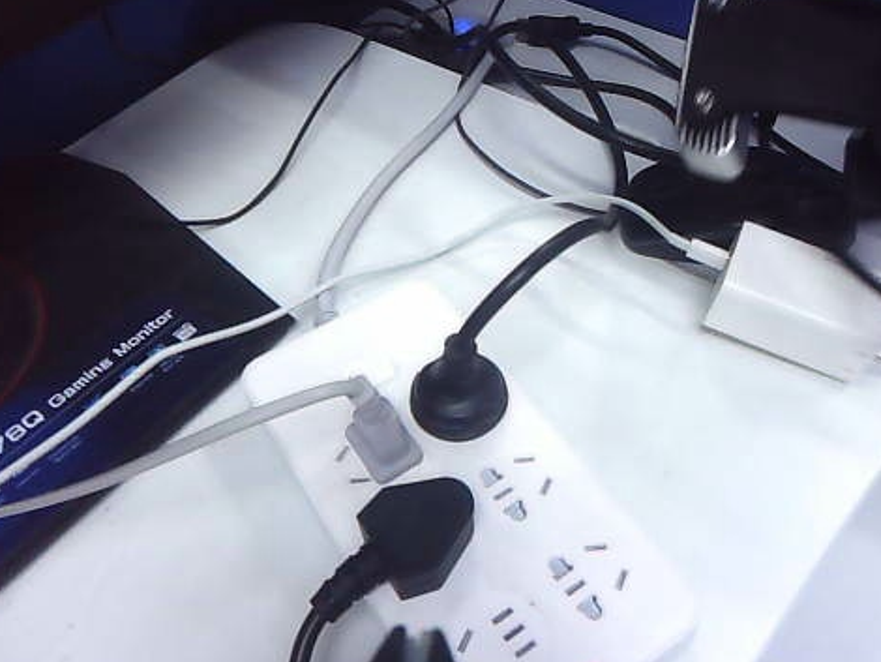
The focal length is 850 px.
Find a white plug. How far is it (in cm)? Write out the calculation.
Position in the image: (790, 300)
Opposite edges: (797, 361), (837, 260)
Size in the image = sqrt((837 - 797)**2 + (361 - 260)**2) = 109 px
True size ~ 4.6 cm
Depth = focal length * true size / size in the image = 850 * 4.6 / 109 = 35.9 cm
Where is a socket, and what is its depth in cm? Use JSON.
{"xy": [561, 608], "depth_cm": 28.1}
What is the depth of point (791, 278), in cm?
35.5
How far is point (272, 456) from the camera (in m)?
0.360
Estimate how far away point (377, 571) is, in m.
0.279
